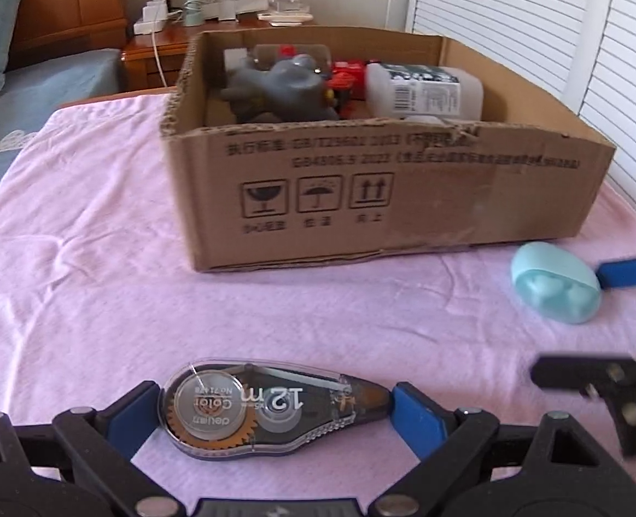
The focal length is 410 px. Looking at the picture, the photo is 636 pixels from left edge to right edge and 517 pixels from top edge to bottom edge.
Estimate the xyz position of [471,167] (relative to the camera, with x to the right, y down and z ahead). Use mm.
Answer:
(73, -44, 181)

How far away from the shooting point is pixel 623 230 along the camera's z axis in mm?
269

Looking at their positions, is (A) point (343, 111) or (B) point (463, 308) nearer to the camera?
(B) point (463, 308)

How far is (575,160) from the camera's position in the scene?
0.621 ft

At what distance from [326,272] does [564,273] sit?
0.422ft

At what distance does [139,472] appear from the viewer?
0.064 meters

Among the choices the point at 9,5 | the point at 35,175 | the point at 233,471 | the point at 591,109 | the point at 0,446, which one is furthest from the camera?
the point at 9,5

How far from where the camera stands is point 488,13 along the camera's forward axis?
29.51 inches

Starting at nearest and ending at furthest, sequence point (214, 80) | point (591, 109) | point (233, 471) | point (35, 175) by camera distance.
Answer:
point (233, 471)
point (35, 175)
point (214, 80)
point (591, 109)

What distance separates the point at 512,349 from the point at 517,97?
0.681 ft

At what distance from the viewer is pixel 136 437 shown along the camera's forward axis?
0.111 m

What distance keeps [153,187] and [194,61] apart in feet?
0.316

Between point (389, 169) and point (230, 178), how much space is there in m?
0.068

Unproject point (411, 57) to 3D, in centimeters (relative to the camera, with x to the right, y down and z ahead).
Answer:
(9.9, -20.5, 37.2)

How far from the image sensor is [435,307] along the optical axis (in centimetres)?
19.1

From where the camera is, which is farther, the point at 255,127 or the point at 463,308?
the point at 463,308

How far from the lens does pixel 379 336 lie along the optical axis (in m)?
0.177

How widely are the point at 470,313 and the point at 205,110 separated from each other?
9.65 inches

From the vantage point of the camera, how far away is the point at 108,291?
0.180 metres

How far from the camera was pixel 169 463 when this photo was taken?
123mm

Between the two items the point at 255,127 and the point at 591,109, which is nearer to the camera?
the point at 255,127

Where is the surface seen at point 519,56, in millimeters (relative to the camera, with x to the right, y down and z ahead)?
(420, -418, 689)

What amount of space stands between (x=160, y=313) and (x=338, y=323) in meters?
0.081
